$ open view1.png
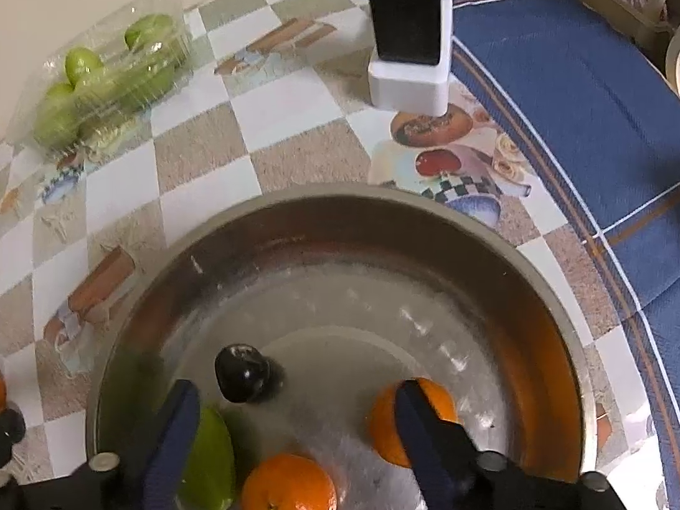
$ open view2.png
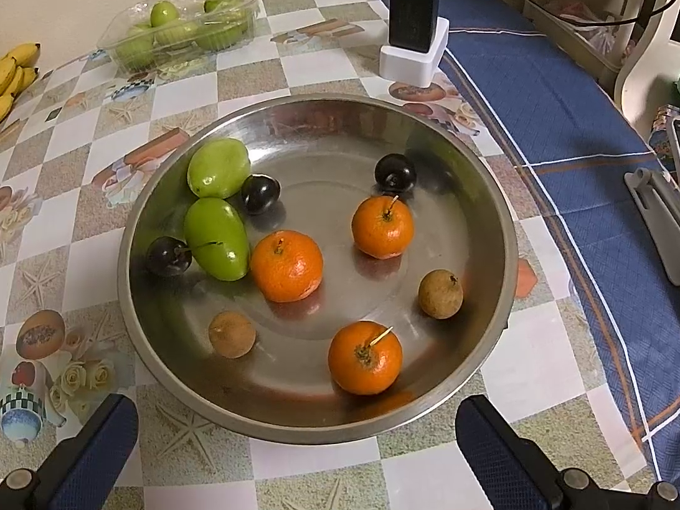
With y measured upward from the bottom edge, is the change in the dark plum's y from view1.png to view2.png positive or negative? positive
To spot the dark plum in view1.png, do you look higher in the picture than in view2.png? no
